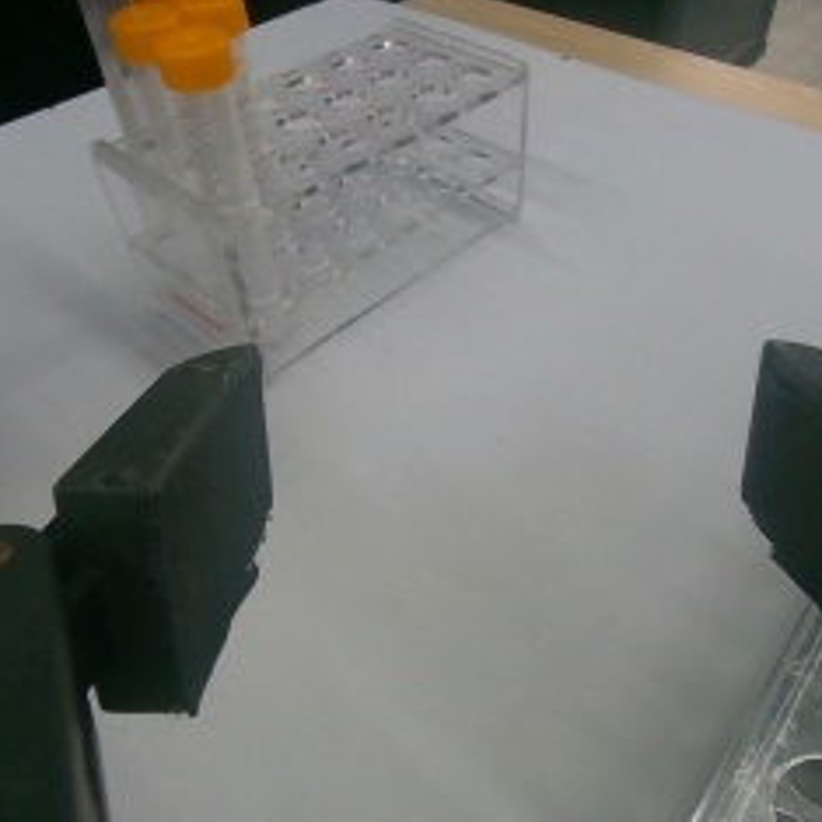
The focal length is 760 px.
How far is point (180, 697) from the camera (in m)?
0.074
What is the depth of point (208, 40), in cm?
21.0
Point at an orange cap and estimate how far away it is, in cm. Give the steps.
Location: (194, 54)
Edge pixels: (155, 57), (232, 57)
Size in the image = 232 − 155 = 77 px
Physical size ≈ 2.0 cm
Distance from the camera = focal length × physical size ÷ size in the image = 760 × 2.0 ÷ 77 = 19.7 cm
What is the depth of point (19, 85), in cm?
61.9
